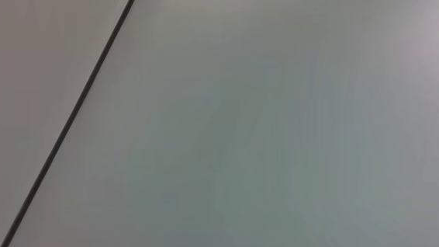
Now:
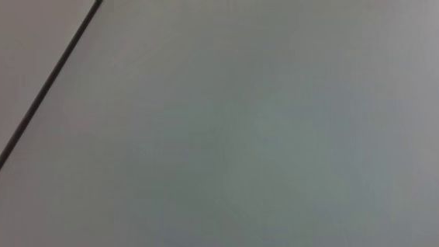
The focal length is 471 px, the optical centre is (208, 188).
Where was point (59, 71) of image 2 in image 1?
[50, 164]
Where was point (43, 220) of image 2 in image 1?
out of view
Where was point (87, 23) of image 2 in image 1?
[73, 118]
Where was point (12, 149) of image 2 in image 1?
[11, 240]
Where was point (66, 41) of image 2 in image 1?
[55, 136]
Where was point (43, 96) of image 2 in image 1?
[36, 189]
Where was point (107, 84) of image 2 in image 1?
[95, 171]
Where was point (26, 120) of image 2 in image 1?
[22, 212]
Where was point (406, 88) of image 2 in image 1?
[370, 147]
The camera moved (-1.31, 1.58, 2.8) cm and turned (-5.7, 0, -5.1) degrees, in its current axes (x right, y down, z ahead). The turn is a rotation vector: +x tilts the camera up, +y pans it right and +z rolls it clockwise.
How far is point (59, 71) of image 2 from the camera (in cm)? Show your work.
In image 1: (50, 164)
Lens distortion: small
Corrected for the turn = (50, 164) rotated by (5.7, 0, 5.1) degrees = (53, 102)
Parallax in y = 102 − 71 = 31 px
Pixels from centre = 102 − 188 = -86 px
Depth = (focal length × move down − pixels from centre × move ahead) ÷ parallax = (471 × 1.58 − (-86) × 2.8) ÷ 31 = (744.18 − (-240.8)) ÷ 31 = 984.98 ÷ 31 = 31.8 cm
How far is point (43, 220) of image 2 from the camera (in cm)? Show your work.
In image 1: out of view, so can't triangulate
Estimated depth ≈ 29.4 cm
